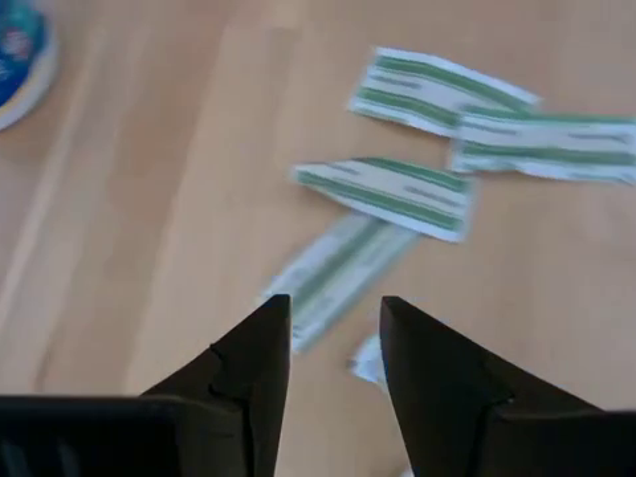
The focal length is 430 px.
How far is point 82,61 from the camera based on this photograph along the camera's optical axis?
0.266 m

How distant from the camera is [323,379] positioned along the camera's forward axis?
0.201 meters

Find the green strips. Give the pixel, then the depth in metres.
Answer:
(388, 192), 0.217 metres

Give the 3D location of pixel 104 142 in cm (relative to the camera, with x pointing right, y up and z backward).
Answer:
(-12.9, 5.8, -24.9)

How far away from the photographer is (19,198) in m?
0.247

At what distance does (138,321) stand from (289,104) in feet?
0.472

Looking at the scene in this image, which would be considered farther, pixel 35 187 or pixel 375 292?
pixel 35 187

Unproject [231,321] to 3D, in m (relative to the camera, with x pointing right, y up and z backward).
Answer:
(-0.044, -0.042, -0.213)

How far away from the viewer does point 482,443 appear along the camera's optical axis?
57 mm

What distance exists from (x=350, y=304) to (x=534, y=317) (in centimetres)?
8.2

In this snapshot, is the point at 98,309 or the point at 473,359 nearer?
the point at 473,359

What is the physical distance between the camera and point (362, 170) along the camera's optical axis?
0.219 metres

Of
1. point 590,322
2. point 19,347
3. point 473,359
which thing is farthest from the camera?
point 19,347

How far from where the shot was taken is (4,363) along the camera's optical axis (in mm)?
221

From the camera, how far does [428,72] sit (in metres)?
0.231

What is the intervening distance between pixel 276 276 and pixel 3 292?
16.1 centimetres

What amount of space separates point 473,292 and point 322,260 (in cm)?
7.2

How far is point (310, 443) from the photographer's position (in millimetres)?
195
